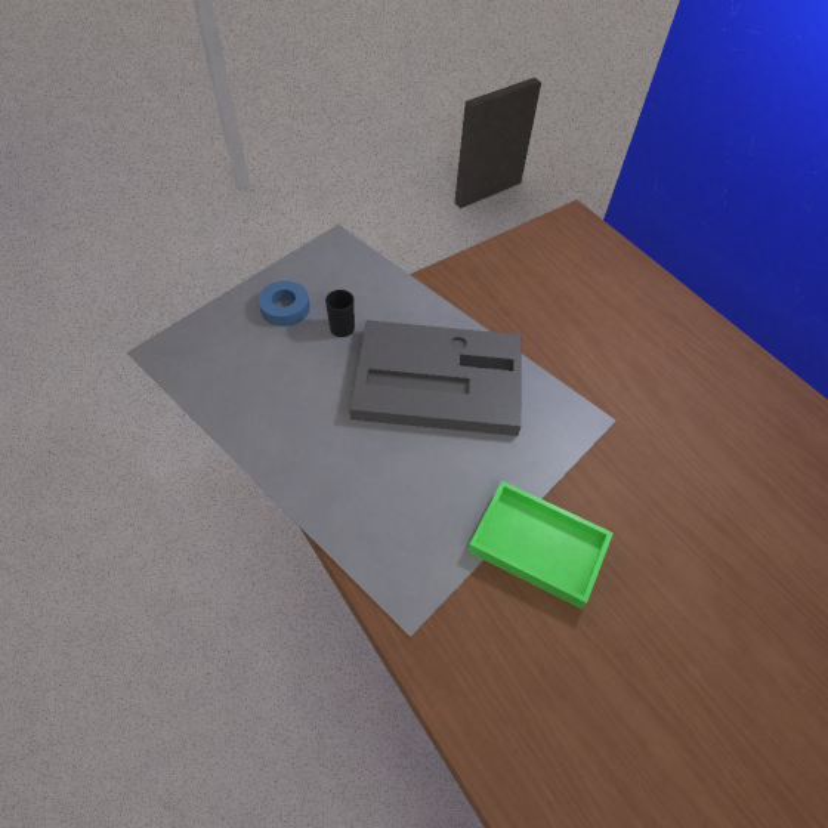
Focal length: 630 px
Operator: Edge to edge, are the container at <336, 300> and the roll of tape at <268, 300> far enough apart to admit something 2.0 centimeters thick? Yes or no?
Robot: yes
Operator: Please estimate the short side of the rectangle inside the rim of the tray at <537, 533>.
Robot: around 7.5 centimeters
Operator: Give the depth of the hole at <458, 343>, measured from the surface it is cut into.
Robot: around 0.6 centimeters
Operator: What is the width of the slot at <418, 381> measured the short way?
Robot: around 2.4 centimeters
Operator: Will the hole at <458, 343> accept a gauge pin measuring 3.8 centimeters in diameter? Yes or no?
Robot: no
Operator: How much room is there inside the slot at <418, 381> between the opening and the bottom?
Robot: around 0.9 centimeters
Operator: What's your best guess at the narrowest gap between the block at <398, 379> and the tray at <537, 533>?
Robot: around 7.4 centimeters
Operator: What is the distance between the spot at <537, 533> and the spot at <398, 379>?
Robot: around 25.0 centimeters
